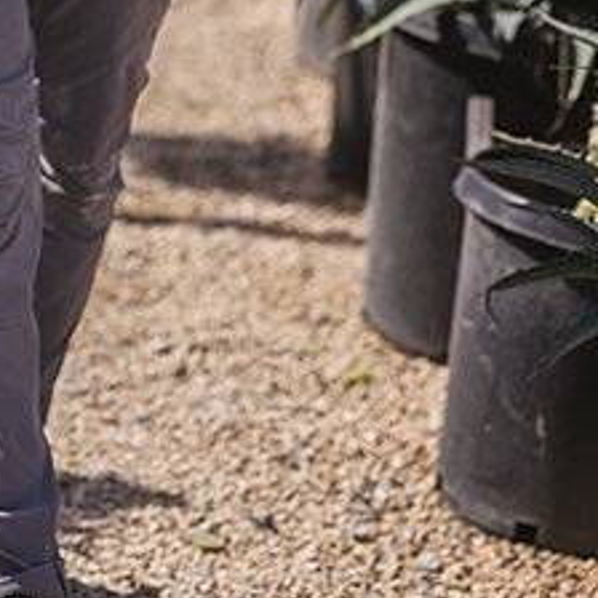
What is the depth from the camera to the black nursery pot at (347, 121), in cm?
890.6
